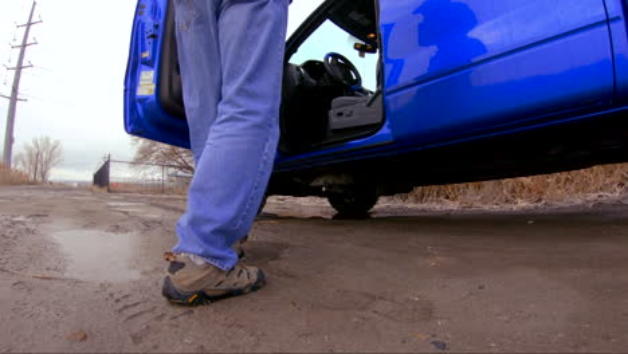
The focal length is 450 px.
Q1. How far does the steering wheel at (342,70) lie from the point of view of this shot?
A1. Approx. 323 centimeters.

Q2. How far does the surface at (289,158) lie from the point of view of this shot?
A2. Approx. 265 centimeters.

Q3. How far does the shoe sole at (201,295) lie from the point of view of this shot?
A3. Approx. 127 centimeters.

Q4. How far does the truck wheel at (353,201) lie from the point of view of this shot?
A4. Approx. 329 centimeters.

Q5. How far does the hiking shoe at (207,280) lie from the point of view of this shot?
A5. Approx. 127 centimeters.

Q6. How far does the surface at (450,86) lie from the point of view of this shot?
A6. Approx. 186 centimeters.

